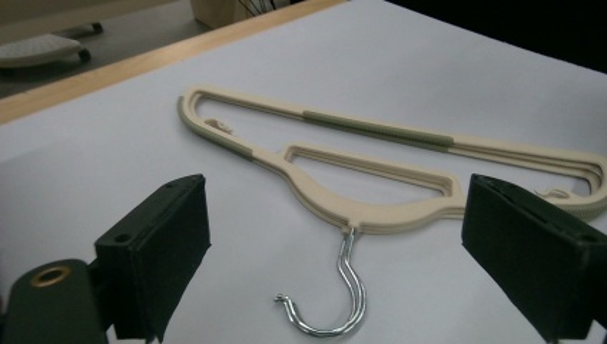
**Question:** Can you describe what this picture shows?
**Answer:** Beige clothes hangers with green strips and metal hooks lie on a white table, with dark gripper fingers in the foreground.

**Question:** which of point (441, 146) and the hook at (360, 303) does the camera see from farther away
Answer in JSON.
**Answer:** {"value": "point (441, 146)"}

**Question:** Looking at this photo, is point (78, 108) farther from the camera than point (478, 301)? Answer in JSON.
**Answer:** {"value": true}

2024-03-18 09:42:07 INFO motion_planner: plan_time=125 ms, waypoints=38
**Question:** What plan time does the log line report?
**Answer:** 125 ms

**Question:** Distance, the hook at (360, 303) to point (302, 224) (centimetres)? Answer in JSON.
**Answer:** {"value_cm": 7.2}

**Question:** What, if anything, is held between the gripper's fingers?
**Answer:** Nothing

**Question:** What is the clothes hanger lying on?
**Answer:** A white tabletop

